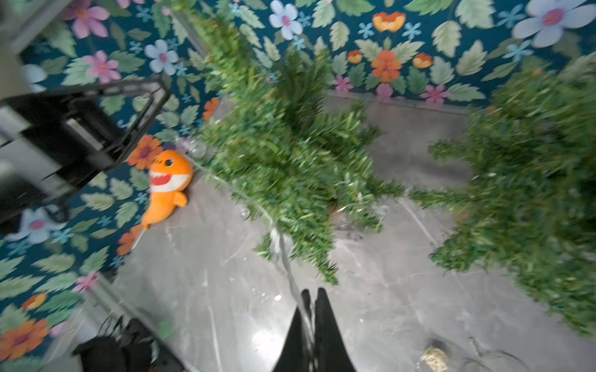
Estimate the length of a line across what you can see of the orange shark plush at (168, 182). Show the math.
Physical size ≈ 19.3 cm
Edges: (163, 219), (174, 150)
Size in the image = √((174 − 163)² + (219 − 150)²) = 70 px
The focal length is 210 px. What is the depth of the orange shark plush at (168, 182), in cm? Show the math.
Distance from the camera = focal length × physical size / size in the image = 210 × 19.3 / 70 = 57.9 cm
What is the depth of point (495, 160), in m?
0.219
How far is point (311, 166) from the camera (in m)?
0.205
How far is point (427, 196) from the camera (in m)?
0.326
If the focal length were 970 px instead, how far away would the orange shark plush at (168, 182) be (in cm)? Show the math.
Distance from the camera = focal length × physical size / size in the image = 970 × 19.3 / 70 = 267.4 cm
